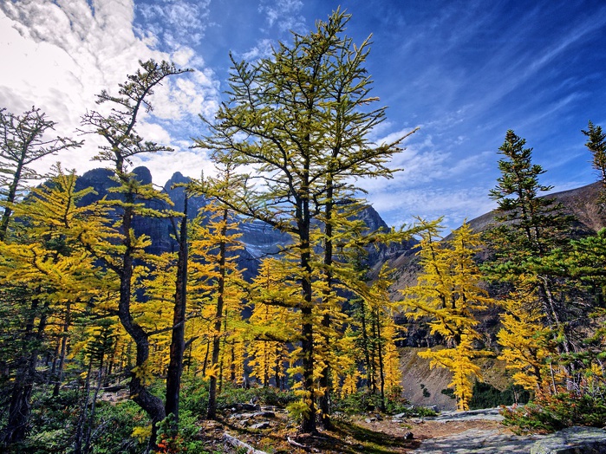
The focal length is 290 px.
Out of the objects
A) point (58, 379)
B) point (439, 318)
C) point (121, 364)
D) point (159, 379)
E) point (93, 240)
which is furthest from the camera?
point (121, 364)

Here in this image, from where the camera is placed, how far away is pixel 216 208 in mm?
15486

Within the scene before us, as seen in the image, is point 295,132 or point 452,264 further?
point 452,264

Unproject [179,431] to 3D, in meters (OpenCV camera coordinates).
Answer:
(-3.30, 5.43, 7.61)

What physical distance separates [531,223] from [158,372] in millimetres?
30682

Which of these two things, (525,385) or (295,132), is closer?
(295,132)

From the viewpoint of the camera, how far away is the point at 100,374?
8852mm

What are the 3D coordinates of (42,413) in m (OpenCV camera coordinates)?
(-13.75, 9.83, 14.99)

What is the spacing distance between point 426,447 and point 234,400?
13.3m

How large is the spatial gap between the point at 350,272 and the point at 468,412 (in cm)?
1278

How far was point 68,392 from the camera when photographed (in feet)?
68.0

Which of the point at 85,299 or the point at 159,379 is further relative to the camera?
the point at 159,379

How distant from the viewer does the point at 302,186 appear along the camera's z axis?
437 inches

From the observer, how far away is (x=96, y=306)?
989 cm

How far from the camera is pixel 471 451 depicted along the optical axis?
26.9ft

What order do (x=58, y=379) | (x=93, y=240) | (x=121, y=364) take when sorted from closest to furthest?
(x=93, y=240) → (x=58, y=379) → (x=121, y=364)

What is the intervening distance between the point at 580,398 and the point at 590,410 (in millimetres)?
855

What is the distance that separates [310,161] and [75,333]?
13.2 m

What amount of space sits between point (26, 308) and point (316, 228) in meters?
13.8

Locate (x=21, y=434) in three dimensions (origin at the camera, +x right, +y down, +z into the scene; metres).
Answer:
(-12.06, 8.88, 12.17)

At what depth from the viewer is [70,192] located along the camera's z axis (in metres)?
10.3

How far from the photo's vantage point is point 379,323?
28175 mm

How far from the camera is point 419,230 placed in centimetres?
890
